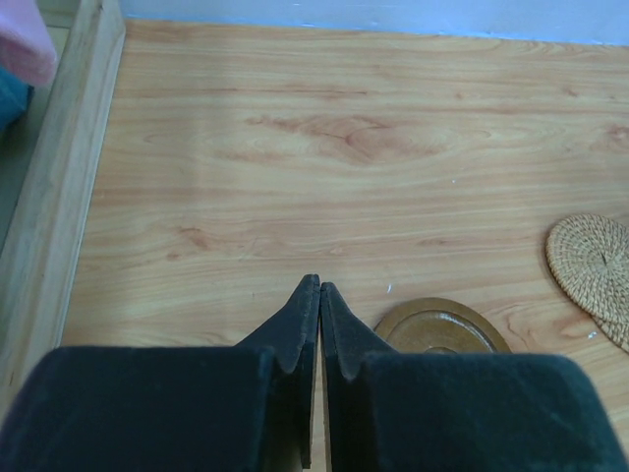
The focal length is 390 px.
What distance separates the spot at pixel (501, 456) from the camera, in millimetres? It's roughly 29 mm from the lens.
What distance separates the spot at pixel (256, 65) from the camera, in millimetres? It's roughly 366 mm from the lens.
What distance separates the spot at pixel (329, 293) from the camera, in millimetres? It's roughly 123 mm from the lens.
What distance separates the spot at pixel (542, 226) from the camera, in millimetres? It's roughly 336 mm from the lens.
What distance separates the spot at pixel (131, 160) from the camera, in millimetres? It's roughly 294 mm from the lens.
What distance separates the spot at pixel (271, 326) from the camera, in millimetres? It's roughly 94 mm from the lens.
